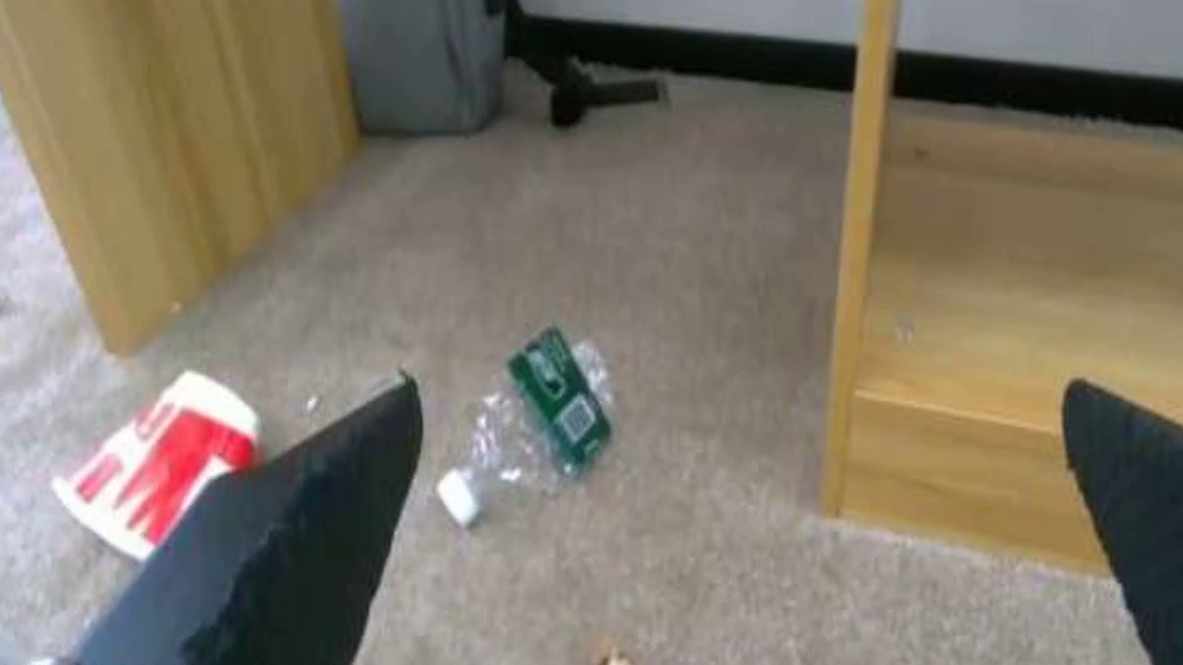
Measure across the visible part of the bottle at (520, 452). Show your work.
Physical size ~ 18.1 cm
Edges: (465, 527), (596, 350)
Size in pixels = sqrt((596 - 465)**2 + (527 - 350)**2) = 220 px
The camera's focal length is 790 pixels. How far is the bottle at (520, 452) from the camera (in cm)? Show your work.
Distance from the camera = focal length * physical size / size in pixels = 790 * 18.1 / 220 = 65.0 cm
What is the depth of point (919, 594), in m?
0.549
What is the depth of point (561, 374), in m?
0.640
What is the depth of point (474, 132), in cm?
104.5
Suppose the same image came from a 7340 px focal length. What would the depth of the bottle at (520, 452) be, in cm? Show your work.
Distance from the camera = focal length * physical size / size in pixels = 7340 * 18.1 / 220 = 603.9 cm
